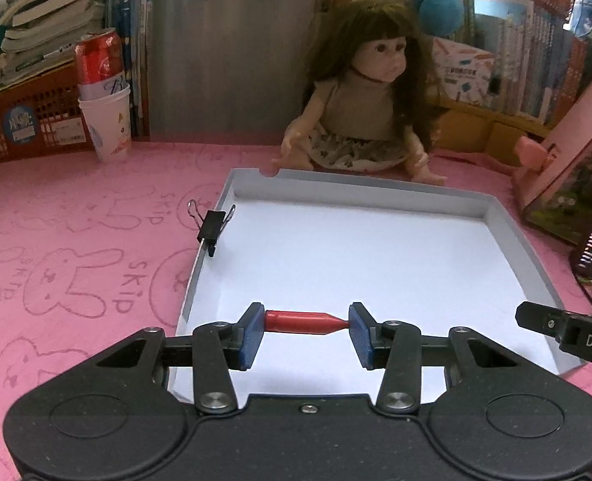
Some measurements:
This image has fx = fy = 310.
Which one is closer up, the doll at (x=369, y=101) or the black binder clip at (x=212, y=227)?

The black binder clip

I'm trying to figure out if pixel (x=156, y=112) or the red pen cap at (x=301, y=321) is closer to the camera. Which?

The red pen cap at (x=301, y=321)

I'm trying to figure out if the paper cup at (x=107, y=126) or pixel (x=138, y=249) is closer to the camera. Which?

Pixel (x=138, y=249)

